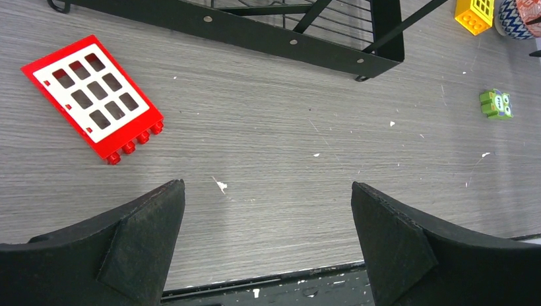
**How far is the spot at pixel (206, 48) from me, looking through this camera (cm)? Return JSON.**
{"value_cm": 33.0}

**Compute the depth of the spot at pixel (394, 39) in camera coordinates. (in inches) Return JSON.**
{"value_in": 15.0}

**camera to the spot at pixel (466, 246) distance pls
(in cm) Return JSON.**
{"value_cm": 6.6}

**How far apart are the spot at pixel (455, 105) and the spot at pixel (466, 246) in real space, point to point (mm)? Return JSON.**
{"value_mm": 538}

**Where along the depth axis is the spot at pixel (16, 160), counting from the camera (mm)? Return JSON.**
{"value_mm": 241}

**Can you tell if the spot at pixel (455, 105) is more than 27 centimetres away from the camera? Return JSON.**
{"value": true}

